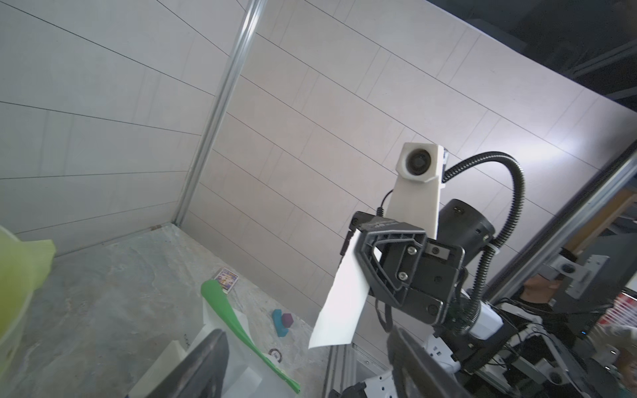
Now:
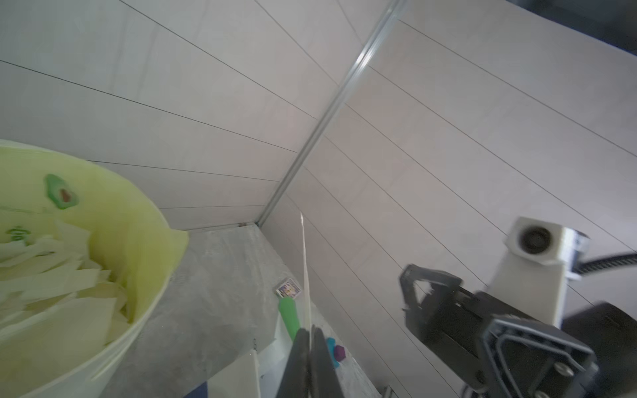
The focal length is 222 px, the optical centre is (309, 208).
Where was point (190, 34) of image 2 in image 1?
out of view
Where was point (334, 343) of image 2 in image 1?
[281, 313]
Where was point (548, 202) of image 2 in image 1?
[420, 142]
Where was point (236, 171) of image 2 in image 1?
[127, 167]
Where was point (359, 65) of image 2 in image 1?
[246, 32]
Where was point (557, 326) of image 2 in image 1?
moved
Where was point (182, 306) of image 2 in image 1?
[91, 336]
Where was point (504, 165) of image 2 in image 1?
[387, 117]
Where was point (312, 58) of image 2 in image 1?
[188, 24]
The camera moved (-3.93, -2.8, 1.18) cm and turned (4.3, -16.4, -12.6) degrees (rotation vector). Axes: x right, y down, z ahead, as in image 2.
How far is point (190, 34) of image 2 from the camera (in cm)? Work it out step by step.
Same point in image 1: out of view, so can't triangulate
Estimated depth: about 38.0 cm
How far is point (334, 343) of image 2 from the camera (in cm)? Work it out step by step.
Same point in image 1: (281, 313)
Lens distortion: small, but non-square pixels can throw off triangulation
Estimated depth: about 70.8 cm
